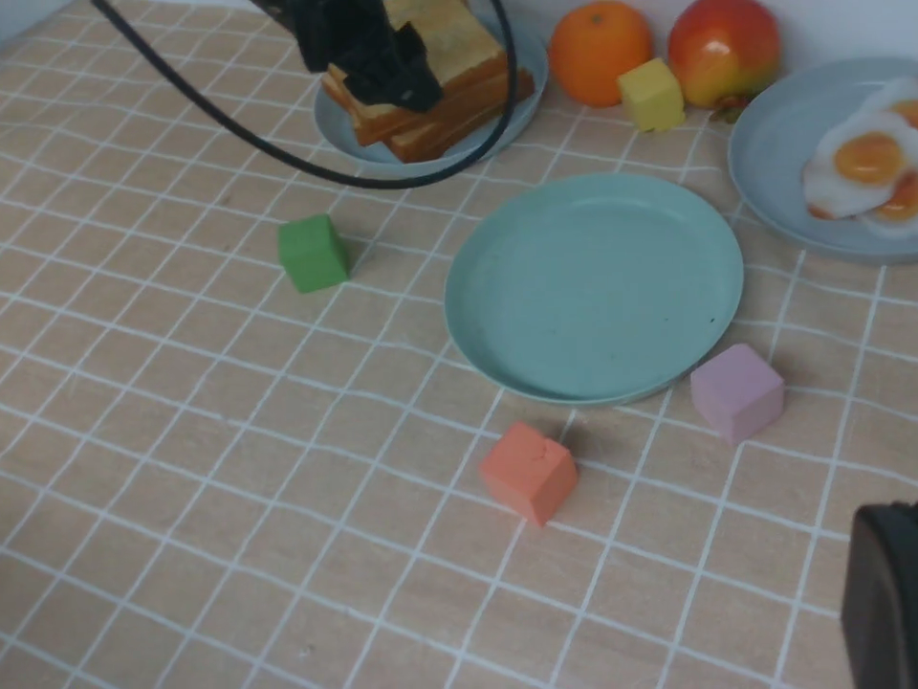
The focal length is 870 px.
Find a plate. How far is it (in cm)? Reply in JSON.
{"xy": [595, 276], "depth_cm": 55.6}
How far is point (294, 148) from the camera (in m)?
0.695
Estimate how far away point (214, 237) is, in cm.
64.9
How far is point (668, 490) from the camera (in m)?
0.463
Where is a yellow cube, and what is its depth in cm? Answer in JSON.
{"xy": [649, 87], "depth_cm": 60.6}
